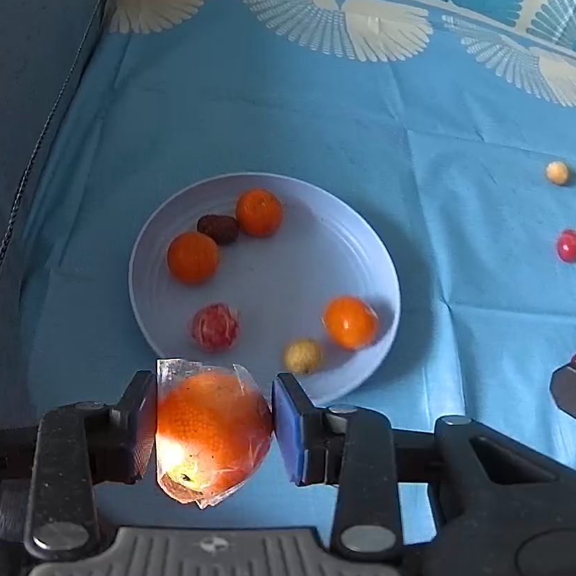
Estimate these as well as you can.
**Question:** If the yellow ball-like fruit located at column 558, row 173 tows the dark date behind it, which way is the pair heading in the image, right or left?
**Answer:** Right.

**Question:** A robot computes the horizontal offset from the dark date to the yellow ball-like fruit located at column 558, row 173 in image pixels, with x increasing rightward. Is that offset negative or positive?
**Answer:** Positive.

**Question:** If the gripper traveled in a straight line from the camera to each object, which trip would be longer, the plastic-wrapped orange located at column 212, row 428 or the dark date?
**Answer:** The dark date.

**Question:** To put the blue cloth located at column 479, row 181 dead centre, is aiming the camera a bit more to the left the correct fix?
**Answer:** No.

